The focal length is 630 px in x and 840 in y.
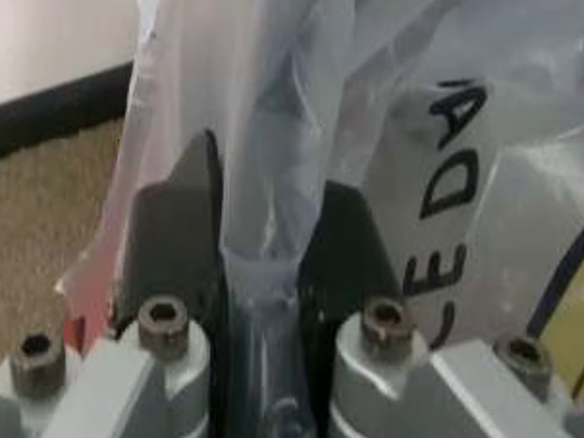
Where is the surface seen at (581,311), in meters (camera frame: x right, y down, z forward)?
(0.073, 0.017, 0.176)

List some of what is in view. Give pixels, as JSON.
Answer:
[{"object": "film", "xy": [268, 190]}]

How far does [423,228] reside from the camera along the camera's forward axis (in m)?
0.176

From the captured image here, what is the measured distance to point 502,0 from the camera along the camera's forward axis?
0.539ft

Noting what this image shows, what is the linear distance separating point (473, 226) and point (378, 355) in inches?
3.54

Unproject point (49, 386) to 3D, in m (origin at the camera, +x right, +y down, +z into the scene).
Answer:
(-0.033, 0.018, 0.083)

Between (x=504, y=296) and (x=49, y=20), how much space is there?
1.052 ft

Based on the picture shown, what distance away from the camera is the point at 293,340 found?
10.3cm

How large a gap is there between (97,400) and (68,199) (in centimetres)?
42.7

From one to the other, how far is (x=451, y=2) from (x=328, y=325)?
8.7 cm

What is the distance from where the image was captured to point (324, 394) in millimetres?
101

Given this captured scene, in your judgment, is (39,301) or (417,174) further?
(39,301)

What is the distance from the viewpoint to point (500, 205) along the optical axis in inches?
6.88

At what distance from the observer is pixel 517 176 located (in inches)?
6.84

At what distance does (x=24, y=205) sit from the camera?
464mm

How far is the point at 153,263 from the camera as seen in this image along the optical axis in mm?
102

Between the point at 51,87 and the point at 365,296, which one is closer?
the point at 365,296
